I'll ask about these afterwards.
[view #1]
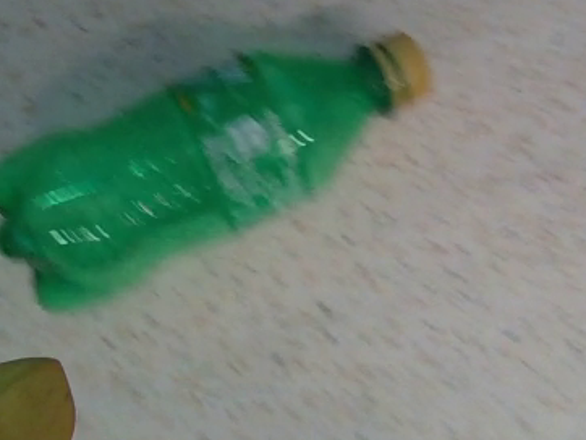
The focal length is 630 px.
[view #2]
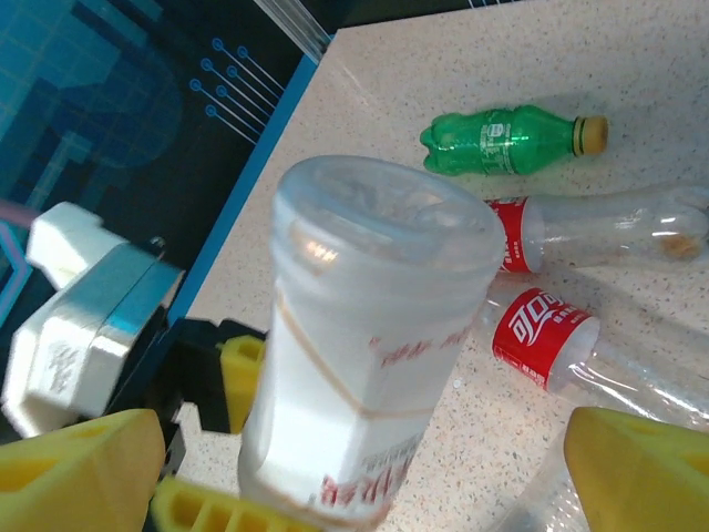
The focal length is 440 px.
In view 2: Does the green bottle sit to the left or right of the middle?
right
